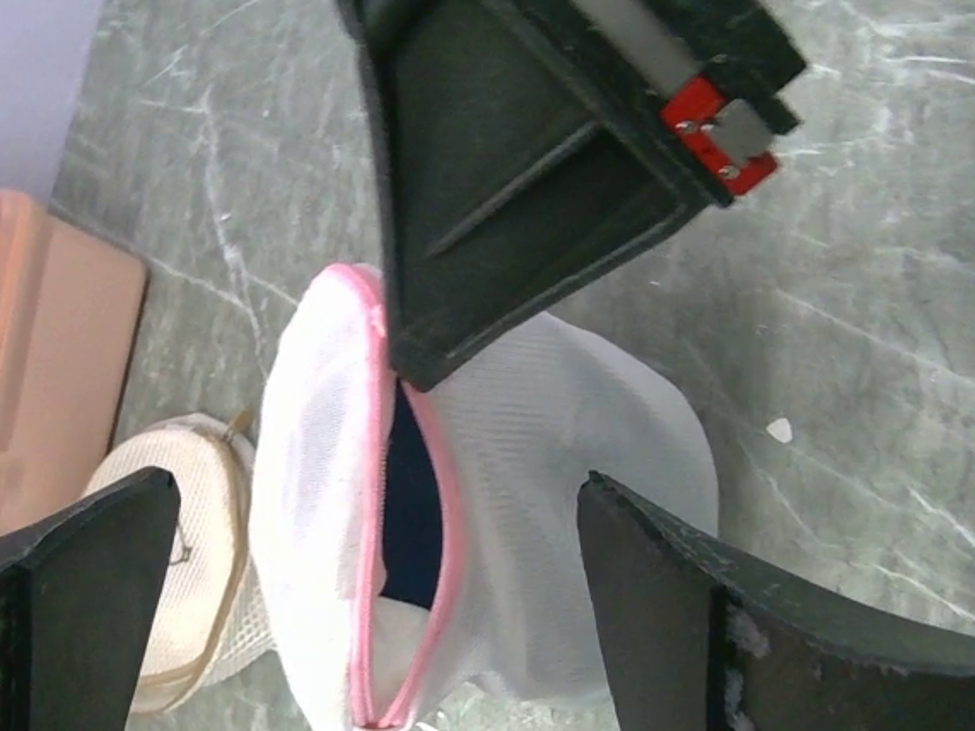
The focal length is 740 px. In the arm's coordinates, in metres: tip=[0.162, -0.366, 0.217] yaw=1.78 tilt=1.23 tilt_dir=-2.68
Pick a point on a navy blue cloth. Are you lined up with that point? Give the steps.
Navy blue cloth: at (414, 499)
Where the gripper would land if it went straight down: (500, 511)
Error right in the image ≈ -0.019 m
Error up in the image ≈ 0.002 m
Image right, in the arm's axes = (cos(yaw), sin(yaw)) = (cos(1.78), sin(1.78)) = (-0.208, 0.978)
Image up, in the arm's axes = (-sin(yaw), cos(yaw)) = (-0.978, -0.208)
Move = error right × image right + error up × image up = -0.019 × (-0.208, 0.978) + 0.002 × (-0.978, -0.208) = (0.002, -0.019) m
Target = tip + move = (0.162, -0.366) + (0.002, -0.019) = (0.164, -0.385) m
Length of the move = √(0.002² + (-0.019)²) = 0.019 m
Lined up (within 0.02 m)? 0.019 < 0.02, so yes
